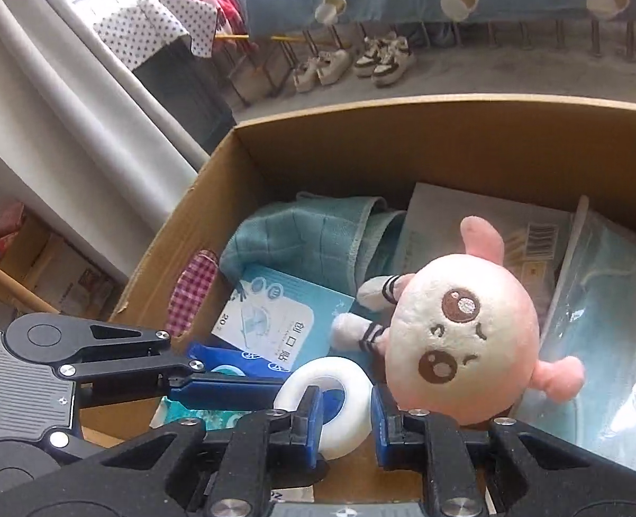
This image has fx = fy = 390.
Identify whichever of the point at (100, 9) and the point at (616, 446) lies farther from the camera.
point at (100, 9)
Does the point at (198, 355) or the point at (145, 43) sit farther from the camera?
point at (145, 43)
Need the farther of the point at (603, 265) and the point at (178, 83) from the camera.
point at (178, 83)
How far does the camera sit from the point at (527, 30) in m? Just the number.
1.270
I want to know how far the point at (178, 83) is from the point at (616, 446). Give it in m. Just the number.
1.577
